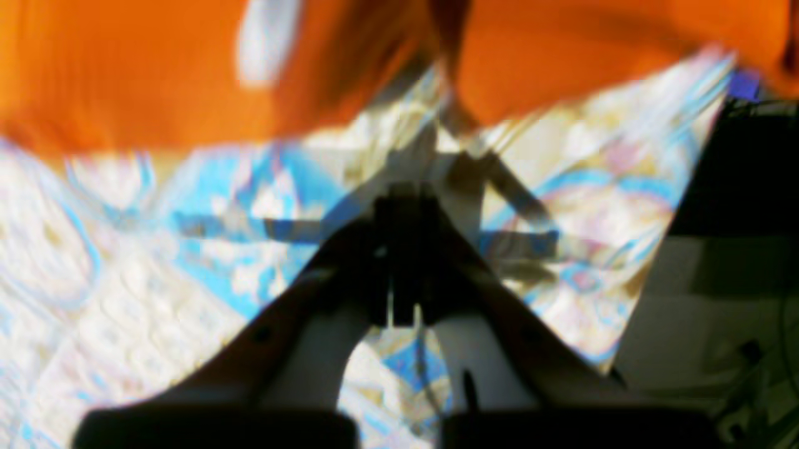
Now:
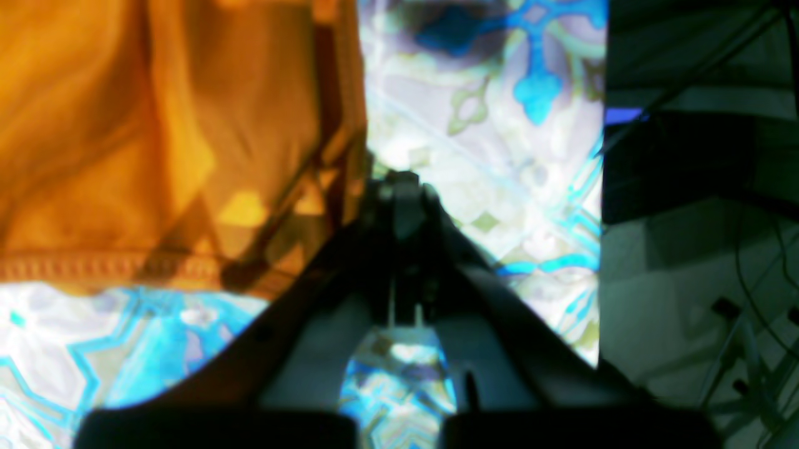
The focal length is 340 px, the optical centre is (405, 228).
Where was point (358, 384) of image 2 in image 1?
hidden
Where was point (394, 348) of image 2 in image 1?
hidden
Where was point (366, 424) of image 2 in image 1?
hidden
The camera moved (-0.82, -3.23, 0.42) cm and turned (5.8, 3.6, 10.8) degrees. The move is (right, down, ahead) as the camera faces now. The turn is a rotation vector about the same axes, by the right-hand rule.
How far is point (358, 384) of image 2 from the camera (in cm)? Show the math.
Same point in image 1: hidden, so can't triangulate
Depth: about 13.4 cm
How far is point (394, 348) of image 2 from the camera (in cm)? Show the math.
Same point in image 1: hidden, so can't triangulate
Depth: about 12.7 cm
